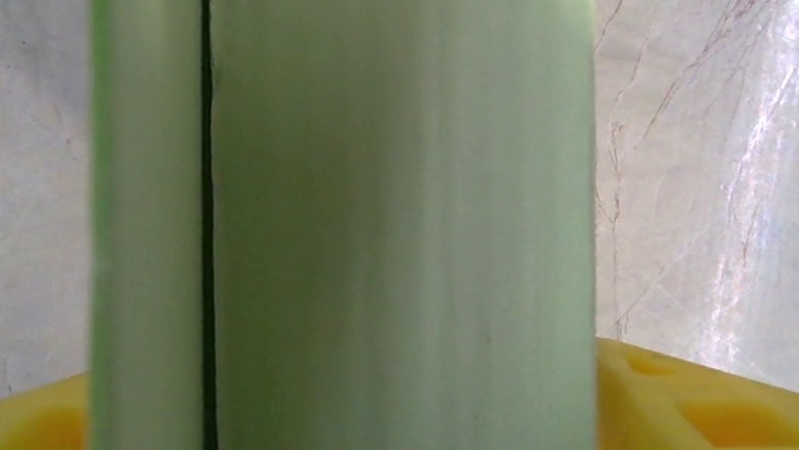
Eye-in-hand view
**Question:** how much do i slide the jaws over and up or down so they're lined up on the box at (371, 148)
**Answer:** 0.003 m left and 0.046 m up to line up with the box at (371, 148).

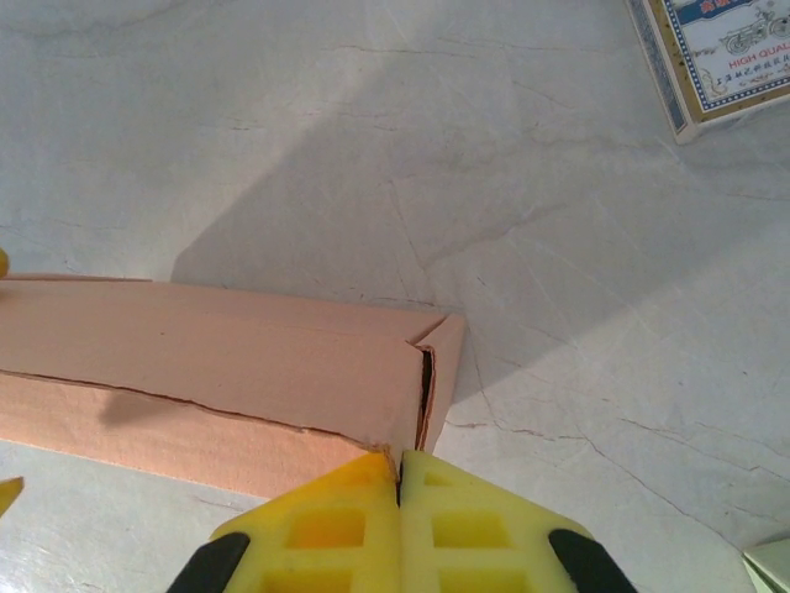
**Question:** how much do i slide the jaws over and up or down so they're lined up on the printed box at (728, 56)
**Answer:** 0.121 m right and 0.074 m up to line up with the printed box at (728, 56).

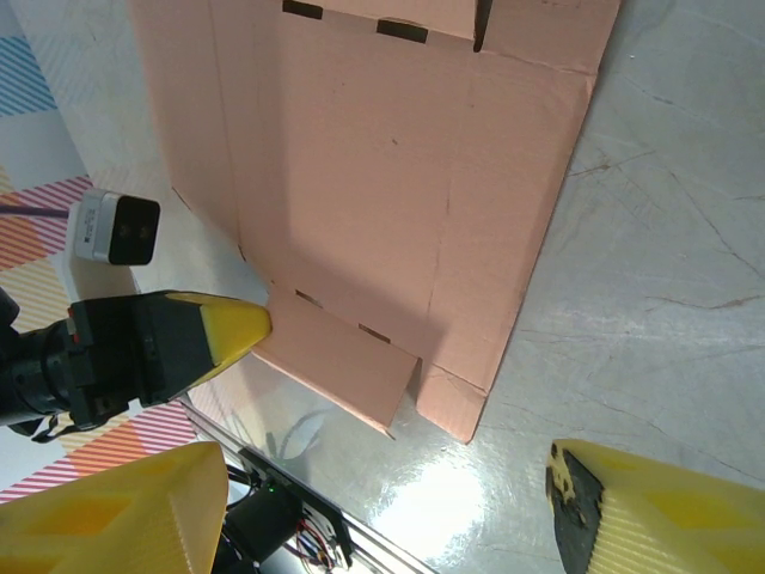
**Question:** how much do i slide the jaws over and up or down so they're lined up on the box blank at (393, 205)
**Answer:** 0.005 m right and 0.013 m up to line up with the box blank at (393, 205).

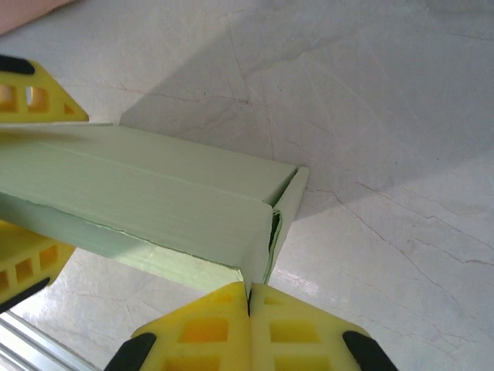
**Question:** how much do i slide the jaws over and up or down so they're lined up on the box at (154, 202)
**Answer:** 0.034 m left and 0.019 m up to line up with the box at (154, 202).

